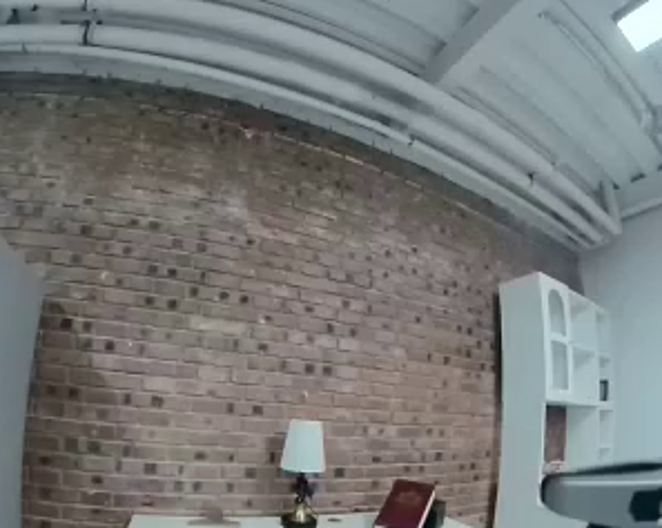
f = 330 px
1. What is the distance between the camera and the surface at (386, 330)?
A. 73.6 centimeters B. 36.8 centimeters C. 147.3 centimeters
C
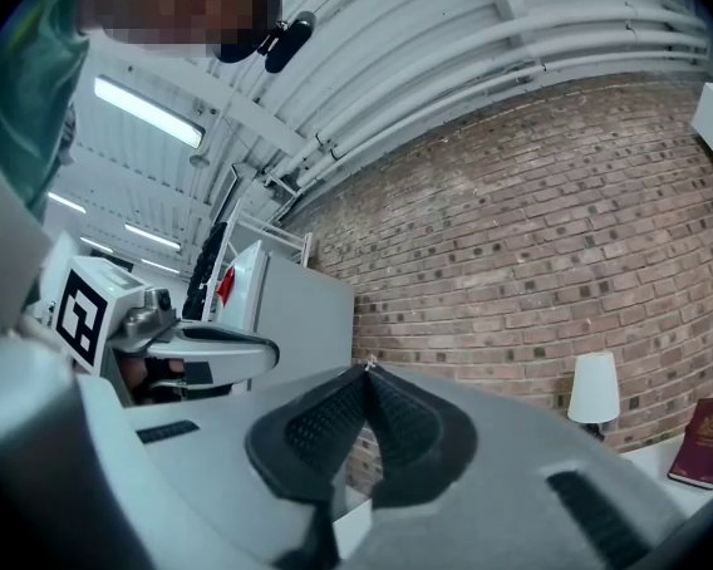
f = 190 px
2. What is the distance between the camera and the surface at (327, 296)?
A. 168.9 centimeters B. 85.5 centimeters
B
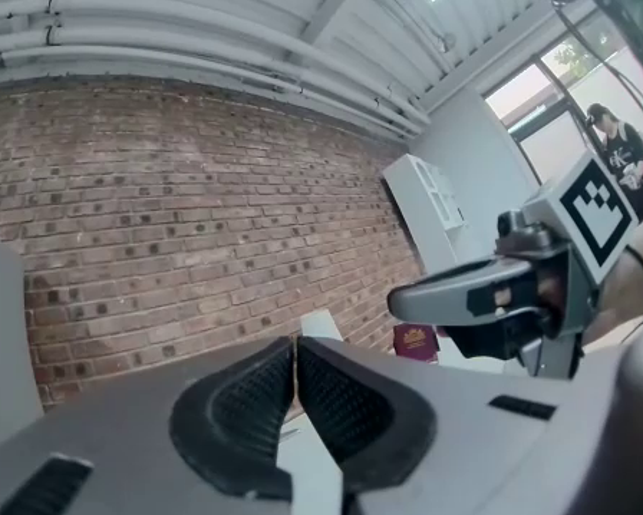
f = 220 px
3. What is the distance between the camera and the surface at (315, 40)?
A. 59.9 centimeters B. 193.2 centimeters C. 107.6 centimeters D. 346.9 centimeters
C
